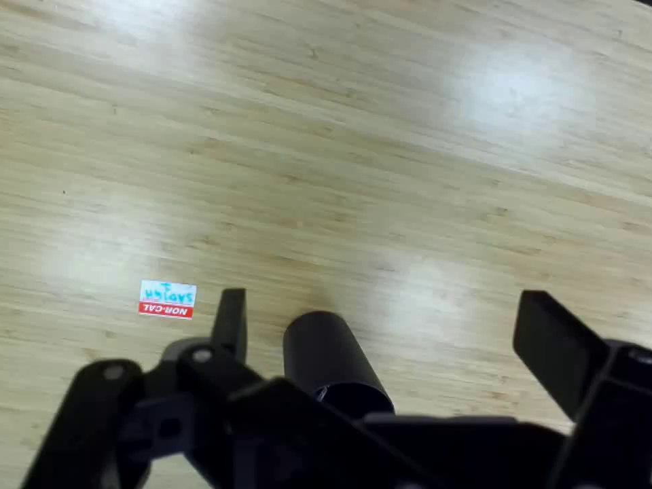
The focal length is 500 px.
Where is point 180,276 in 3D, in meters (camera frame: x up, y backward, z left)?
(-0.030, -0.458, 0.136)

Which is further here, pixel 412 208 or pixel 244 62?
pixel 412 208

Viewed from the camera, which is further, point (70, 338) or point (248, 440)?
point (70, 338)

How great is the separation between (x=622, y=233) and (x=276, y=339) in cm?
36.5

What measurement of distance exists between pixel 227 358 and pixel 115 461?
35mm

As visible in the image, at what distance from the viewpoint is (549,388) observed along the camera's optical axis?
0.145 meters

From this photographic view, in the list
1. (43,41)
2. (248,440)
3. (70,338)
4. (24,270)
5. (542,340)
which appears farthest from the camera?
(70,338)

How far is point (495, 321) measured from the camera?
54.4cm

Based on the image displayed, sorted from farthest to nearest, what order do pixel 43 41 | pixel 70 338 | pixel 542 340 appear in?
pixel 70 338
pixel 43 41
pixel 542 340

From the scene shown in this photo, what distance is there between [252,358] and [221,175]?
19.8 cm

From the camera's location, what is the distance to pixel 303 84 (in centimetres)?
40.5

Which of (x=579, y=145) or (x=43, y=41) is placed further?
(x=579, y=145)

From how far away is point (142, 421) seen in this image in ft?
0.350

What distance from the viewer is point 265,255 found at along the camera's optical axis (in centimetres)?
46.4

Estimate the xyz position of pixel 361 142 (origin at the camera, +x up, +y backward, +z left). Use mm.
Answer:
(88, -435, -30)

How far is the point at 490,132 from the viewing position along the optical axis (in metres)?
0.452

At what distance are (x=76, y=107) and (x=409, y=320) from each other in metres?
0.368

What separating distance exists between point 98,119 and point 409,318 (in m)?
0.349

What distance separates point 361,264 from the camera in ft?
1.596

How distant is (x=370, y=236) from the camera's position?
47.5 centimetres

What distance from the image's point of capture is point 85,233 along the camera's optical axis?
1.392ft

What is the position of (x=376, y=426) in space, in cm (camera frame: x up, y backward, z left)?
(-3.4, -9.4, -0.9)

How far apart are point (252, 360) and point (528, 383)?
32.0 centimetres
